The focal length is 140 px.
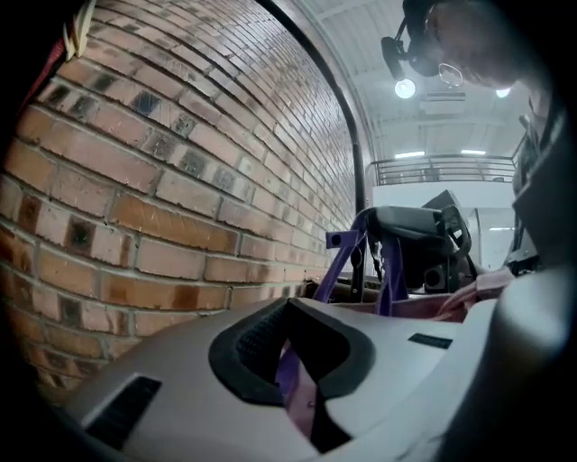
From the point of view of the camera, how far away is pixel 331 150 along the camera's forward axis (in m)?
0.778

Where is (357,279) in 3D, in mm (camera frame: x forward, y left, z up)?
(232, -127, -90)

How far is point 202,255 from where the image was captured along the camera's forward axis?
0.782 ft

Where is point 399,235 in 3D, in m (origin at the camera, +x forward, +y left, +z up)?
(0.111, -0.107, -0.005)

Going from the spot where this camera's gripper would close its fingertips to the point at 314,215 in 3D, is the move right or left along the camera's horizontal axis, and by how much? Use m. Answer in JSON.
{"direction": "right", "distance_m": 0.100}

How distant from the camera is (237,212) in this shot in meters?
0.300

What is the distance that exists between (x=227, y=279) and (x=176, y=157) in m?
0.268

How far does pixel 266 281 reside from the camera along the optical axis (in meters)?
0.373

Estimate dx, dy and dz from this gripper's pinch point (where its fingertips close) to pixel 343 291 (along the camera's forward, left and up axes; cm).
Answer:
(30.8, -17.1, -15.1)

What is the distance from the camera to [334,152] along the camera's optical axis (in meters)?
0.817

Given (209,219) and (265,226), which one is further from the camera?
(265,226)

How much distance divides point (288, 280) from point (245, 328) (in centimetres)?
40.7

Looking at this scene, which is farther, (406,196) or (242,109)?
(406,196)

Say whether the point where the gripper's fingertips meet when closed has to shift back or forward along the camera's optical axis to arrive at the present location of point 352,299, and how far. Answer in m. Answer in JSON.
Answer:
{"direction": "forward", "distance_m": 0.121}

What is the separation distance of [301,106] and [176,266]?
0.770m

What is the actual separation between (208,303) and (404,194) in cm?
433.8

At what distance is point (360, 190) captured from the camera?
280mm

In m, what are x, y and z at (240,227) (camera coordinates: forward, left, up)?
(0.306, 0.115, 0.007)

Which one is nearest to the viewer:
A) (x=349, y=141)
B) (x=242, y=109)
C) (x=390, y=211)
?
(x=390, y=211)

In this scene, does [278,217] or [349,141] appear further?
[349,141]

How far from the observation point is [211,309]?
0.246 meters

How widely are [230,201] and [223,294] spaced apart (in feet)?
0.683

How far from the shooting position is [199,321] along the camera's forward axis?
0.213 feet

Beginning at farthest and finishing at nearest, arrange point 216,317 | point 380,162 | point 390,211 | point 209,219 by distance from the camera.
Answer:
point 380,162
point 209,219
point 390,211
point 216,317

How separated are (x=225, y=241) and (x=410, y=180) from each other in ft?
16.121

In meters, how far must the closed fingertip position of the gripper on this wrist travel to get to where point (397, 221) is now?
0.113

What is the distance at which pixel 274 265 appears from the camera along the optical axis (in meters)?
0.399
